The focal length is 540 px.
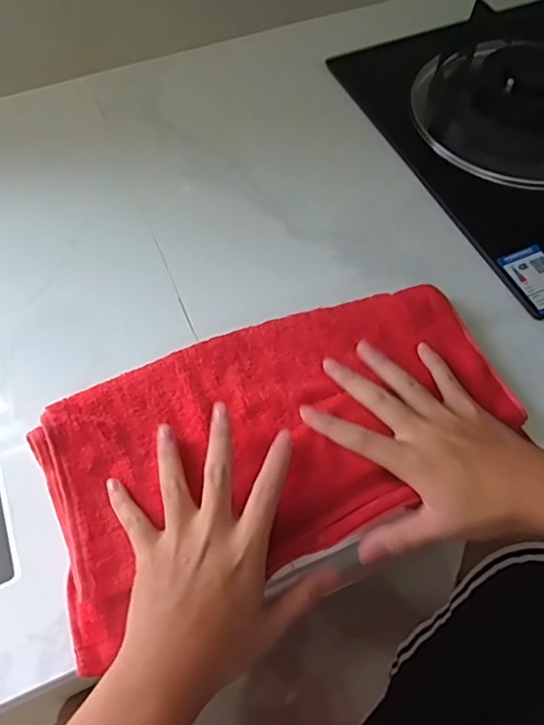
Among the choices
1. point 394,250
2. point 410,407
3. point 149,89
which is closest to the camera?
point 410,407

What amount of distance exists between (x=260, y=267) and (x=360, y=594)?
0.927 metres

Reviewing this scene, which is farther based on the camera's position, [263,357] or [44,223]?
[44,223]

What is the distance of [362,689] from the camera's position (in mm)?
1126

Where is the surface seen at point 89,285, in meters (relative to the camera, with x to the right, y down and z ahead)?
(-0.168, -0.071, 0.497)

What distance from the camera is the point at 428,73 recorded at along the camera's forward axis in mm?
569

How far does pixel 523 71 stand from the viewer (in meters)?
0.562

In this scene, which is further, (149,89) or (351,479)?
(149,89)

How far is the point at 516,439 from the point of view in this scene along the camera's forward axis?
35.7cm

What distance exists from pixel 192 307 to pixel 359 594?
934mm

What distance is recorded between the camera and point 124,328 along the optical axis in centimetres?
47.7

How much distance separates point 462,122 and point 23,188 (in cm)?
46.1

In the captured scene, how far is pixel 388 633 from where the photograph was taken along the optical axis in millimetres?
1141

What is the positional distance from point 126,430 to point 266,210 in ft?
0.866

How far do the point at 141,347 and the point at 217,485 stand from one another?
0.543ft

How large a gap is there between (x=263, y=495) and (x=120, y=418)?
0.424 feet

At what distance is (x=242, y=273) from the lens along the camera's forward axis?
1.632ft

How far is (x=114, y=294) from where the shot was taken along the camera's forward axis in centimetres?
49.2

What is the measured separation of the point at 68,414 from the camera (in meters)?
0.397

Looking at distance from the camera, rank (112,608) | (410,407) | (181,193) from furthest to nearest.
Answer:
1. (181,193)
2. (410,407)
3. (112,608)

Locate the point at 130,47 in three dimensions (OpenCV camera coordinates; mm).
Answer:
(-190, -422, 722)

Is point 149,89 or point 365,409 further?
point 149,89

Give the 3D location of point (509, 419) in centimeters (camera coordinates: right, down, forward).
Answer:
(17.6, 4.2, 40.0)
